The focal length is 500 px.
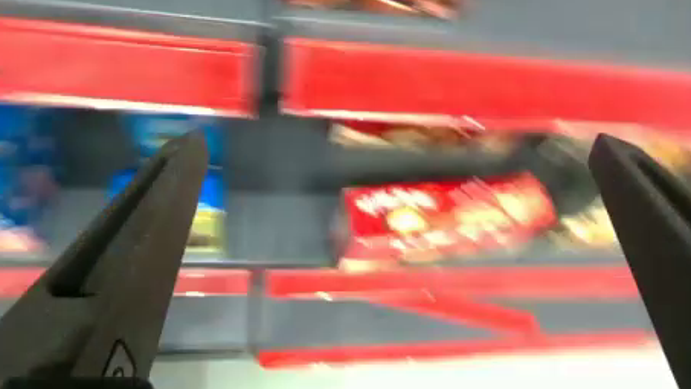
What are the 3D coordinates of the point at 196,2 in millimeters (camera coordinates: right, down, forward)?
(-70, -90, 230)

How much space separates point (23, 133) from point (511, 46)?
47.3 cm

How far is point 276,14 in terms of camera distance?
23.4 centimetres

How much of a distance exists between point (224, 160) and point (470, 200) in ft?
0.997

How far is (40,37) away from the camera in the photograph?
0.219 m

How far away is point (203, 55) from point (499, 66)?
0.147m

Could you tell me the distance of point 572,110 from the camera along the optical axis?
27.3 centimetres

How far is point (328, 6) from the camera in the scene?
23.5 cm

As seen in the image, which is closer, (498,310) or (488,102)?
(488,102)

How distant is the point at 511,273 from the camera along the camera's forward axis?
2.116 feet

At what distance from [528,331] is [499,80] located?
2.664 ft

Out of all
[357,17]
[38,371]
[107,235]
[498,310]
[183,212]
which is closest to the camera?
[38,371]

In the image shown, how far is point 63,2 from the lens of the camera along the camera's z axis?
0.219 m

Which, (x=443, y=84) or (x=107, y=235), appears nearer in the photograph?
(x=107, y=235)

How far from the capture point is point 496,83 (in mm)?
257

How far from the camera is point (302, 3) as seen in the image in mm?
233

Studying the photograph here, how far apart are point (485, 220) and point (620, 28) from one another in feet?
0.970

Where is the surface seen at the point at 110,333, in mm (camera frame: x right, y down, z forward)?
(-36, 21, 79)

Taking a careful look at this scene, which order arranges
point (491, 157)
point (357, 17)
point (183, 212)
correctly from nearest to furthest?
point (183, 212)
point (357, 17)
point (491, 157)

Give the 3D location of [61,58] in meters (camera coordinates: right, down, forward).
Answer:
(-0.128, -0.062, 0.226)

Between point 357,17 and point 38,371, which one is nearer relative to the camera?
point 38,371

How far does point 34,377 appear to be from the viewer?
67 mm

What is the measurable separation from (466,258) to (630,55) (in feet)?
1.266
